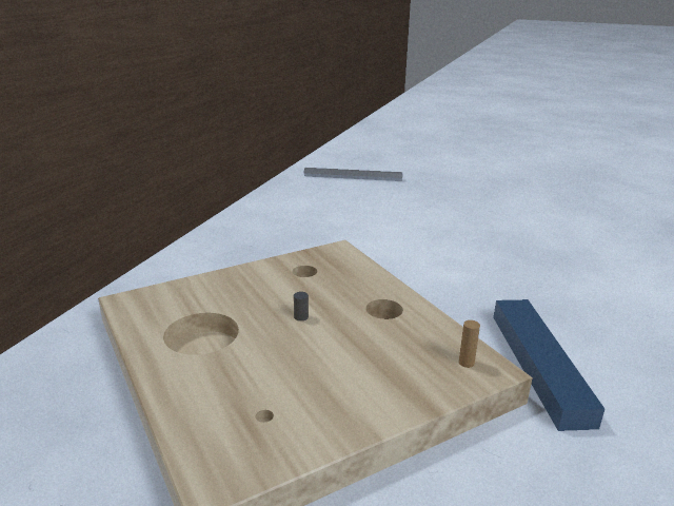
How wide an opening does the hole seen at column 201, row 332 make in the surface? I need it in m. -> 0.028
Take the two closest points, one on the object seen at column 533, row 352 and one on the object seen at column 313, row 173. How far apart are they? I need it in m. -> 0.174
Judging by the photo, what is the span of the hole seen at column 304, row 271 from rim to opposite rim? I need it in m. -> 0.011
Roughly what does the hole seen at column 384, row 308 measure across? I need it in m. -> 0.015
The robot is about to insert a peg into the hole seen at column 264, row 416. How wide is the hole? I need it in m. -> 0.006
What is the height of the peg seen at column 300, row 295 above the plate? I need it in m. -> 0.010
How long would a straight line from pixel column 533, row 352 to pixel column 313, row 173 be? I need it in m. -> 0.234
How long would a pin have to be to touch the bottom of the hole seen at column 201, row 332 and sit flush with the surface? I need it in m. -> 0.009
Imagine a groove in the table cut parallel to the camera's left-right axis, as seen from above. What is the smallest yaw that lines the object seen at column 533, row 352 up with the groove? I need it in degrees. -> 86
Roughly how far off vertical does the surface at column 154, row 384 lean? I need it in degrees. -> 90
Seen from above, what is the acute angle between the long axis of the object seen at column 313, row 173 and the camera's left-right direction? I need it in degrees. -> 6
